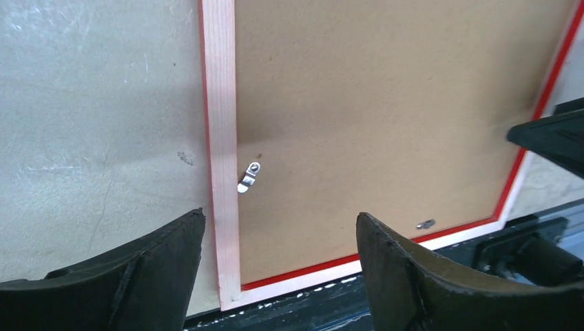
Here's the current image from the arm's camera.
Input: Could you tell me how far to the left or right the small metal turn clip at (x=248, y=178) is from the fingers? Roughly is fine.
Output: 3 cm left
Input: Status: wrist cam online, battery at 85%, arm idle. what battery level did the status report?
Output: The status reported the battery at 85%.
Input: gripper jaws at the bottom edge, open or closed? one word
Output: Open
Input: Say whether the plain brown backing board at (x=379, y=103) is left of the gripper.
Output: Nope
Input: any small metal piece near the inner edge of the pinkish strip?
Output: Yes, there's a small shiny metal piece right beside the strip.
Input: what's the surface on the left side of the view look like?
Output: It's a flat, pale grey surface with small marks and scuffs on it.
